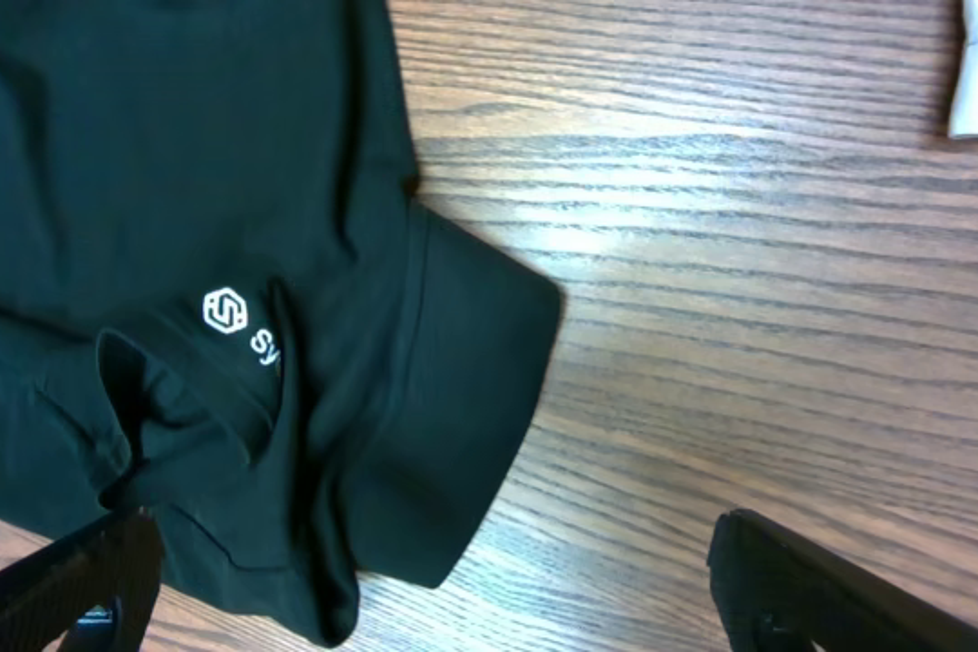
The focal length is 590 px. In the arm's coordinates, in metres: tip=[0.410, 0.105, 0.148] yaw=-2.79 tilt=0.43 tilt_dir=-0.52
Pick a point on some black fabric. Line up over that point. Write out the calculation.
Black fabric: at (136, 154)
Where the gripper would land: (543, 372)
Error right in the picture ≈ -0.203 m
Error up in the picture ≈ 0.097 m
Picture right, in the arm's axes = (cos(yaw), sin(yaw)) = (cos(-2.79), sin(-2.79)) = (-0.939, -0.344)
Picture up, in the arm's axes = (-sin(yaw), cos(yaw)) = (0.344, -0.939)
Move = error right × picture right + error up × picture up = -0.203 × (-0.939, -0.344) + 0.097 × (0.344, -0.939) = (0.224, -0.021) m
Goal = tip + move = (0.410, 0.105) + (0.224, -0.021) = (0.634, 0.084) m
Length of the move = √(0.224² + (-0.021)²) = 0.225 m
Already lined up (within 0.02 m)? 0.225 ≥ 0.02, so no
